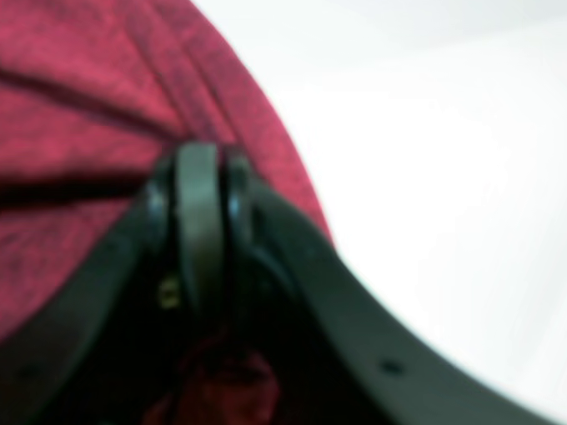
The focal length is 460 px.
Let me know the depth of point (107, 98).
Roughly 11.1 centimetres
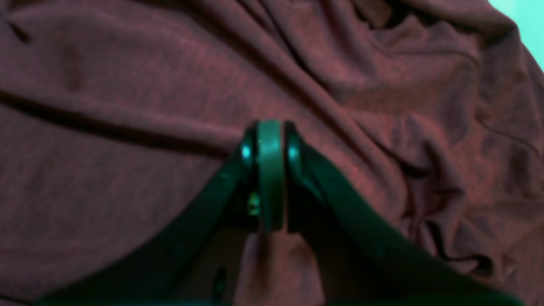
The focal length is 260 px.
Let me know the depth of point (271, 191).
Roughly 9.0 centimetres
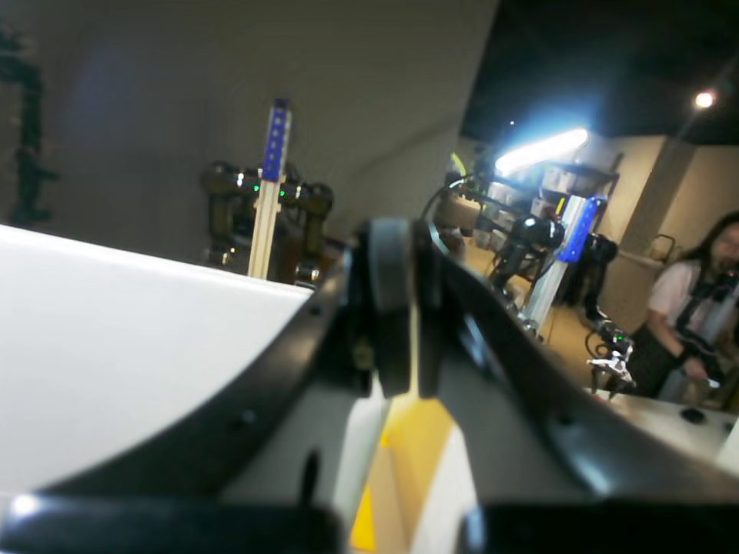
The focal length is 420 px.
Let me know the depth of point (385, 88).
Roughly 238.3 centimetres
